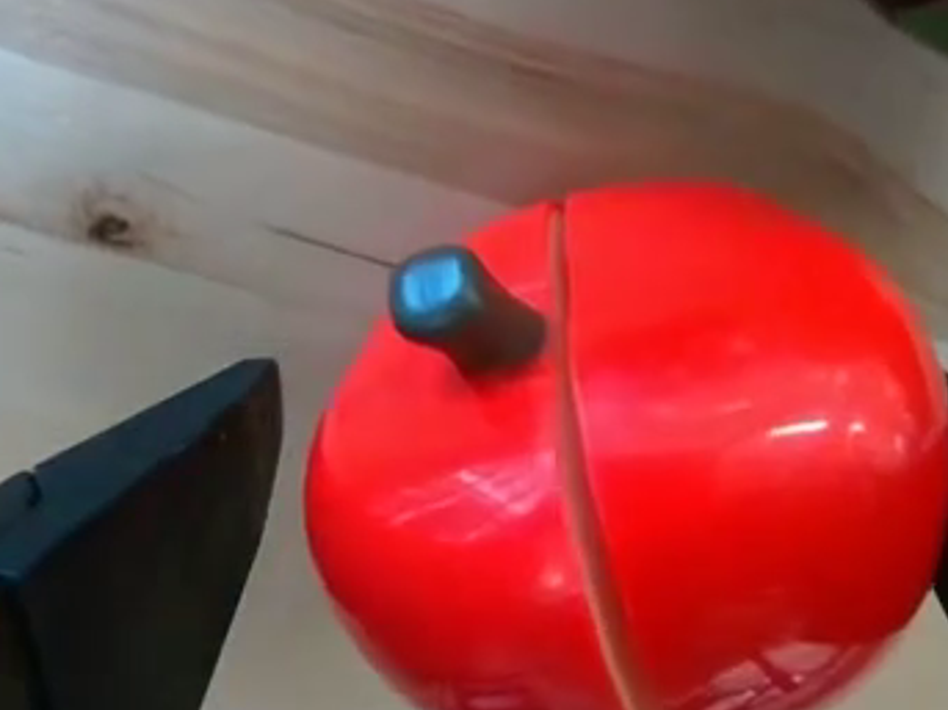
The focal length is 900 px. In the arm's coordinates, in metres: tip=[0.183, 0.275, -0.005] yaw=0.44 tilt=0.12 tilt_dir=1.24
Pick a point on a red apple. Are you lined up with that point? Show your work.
Red apple: at (628, 468)
Spot straight below the gripper: (601, 407)
Error right in the image ≈ -0.005 m (as if seen from straight overhead; perspective puts the point's pixel right of the landing spot)
Error up in the image ≈ 0.011 m (as if seen from straight overhead; perspective puts the point's pixel below the landing spot)
Image right, in the arm's axes = (cos(yaw), sin(yaw)) = (cos(0.44), sin(0.44)) = (0.905, 0.426)
Image up, in the arm's axes = (-sin(yaw), cos(yaw)) = (-0.426, 0.905)
Move = error right × image right + error up × image up = -0.005 × (0.905, 0.426) + 0.011 × (-0.426, 0.905) = (-0.009, 0.008) m
Goal = tip + move = (0.183, 0.275) + (-0.009, 0.008) = (0.174, 0.283) m
Length of the move = √((-0.009)² + 0.008²) = 0.012 m
Lined up (within 0.02 m)? 0.012 < 0.02, so yes
